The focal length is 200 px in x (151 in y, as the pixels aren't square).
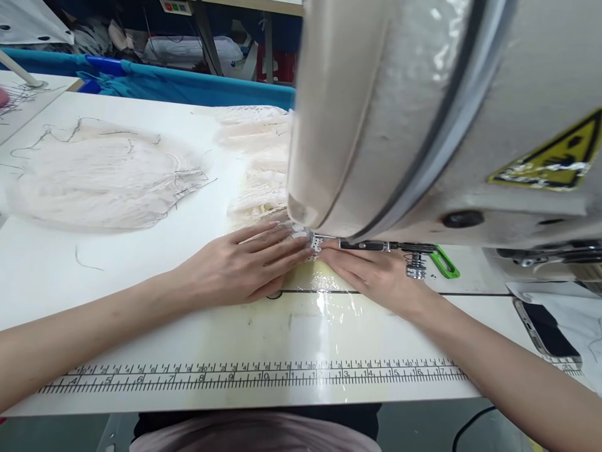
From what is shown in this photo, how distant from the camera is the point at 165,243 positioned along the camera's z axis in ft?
0.863

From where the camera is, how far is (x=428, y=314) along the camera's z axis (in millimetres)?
193

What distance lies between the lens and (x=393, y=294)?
18.5cm

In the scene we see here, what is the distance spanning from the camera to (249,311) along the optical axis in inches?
8.48

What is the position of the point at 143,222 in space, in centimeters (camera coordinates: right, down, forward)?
(-19.4, -0.7, 24.8)

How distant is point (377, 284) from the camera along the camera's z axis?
18.0 cm

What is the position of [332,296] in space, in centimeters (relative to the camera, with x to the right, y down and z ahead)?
(3.8, 11.1, 23.4)

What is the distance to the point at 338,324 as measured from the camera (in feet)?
0.716

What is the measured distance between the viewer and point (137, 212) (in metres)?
0.243

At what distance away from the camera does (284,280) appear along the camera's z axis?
22.7 centimetres

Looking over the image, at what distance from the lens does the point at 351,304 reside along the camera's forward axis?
233 mm
